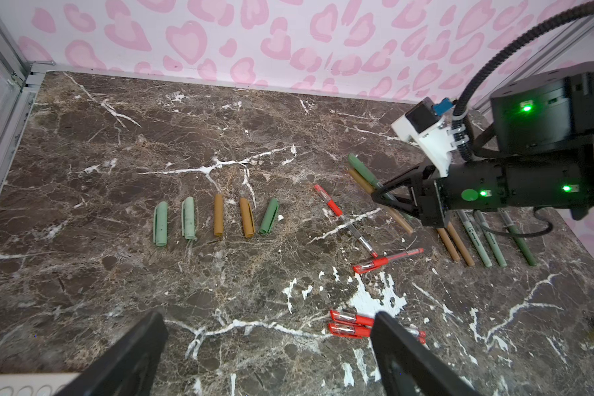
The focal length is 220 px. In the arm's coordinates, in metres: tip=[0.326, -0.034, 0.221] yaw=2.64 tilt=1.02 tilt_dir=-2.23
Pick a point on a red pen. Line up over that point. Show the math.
Red pen: at (362, 268)
Where the gripper would land: (224, 332)
Gap right in the picture ≈ 0.205 m
Gap up in the picture ≈ 0.080 m
Picture right, in the arm's axes = (cos(yaw), sin(yaw)) = (cos(2.64), sin(2.64)) = (-0.877, 0.481)
Picture up, in the arm's axes = (-sin(yaw), cos(yaw)) = (-0.481, -0.877)
Move = gap right × picture right + gap up × picture up = 0.205 × (-0.877, 0.481) + 0.080 × (-0.481, -0.877) = (-0.218, 0.028) m
New position = tip + move = (0.326, -0.034) + (-0.218, 0.028) = (0.108, -0.006) m
Length of the move = √((-0.218)² + 0.028²) = 0.220 m
Lined up already (within 0.02 m)? 0.220 ≥ 0.02, so no
